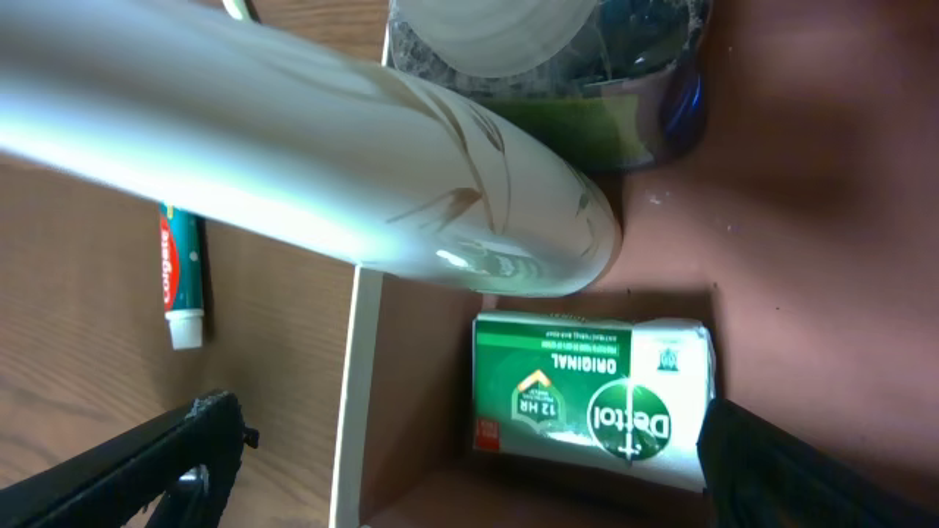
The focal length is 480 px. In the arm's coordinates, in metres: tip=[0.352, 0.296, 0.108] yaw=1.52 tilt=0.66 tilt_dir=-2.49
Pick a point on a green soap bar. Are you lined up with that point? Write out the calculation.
Green soap bar: at (594, 387)
Where the gripper would land if lowered straight down: (571, 371)
Gap right in the image ≈ 0.008 m
Gap up in the image ≈ -0.005 m
Image right, in the arm's axes = (cos(yaw), sin(yaw)) = (cos(1.52), sin(1.52)) = (0.051, 0.999)
Image up, in the arm's axes = (-sin(yaw), cos(yaw)) = (-0.999, 0.051)
Move = gap right × image right + gap up × image up = 0.008 × (0.051, 0.999) + (-0.005) × (-0.999, 0.051) = (0.005, 0.008) m
Target = tip + move = (0.352, 0.296) + (0.005, 0.008) = (0.357, 0.304) m
Distance to move = √(0.005² + 0.008²) = 0.009 m
Lined up (within 0.02 m)? 0.009 < 0.02, so yes
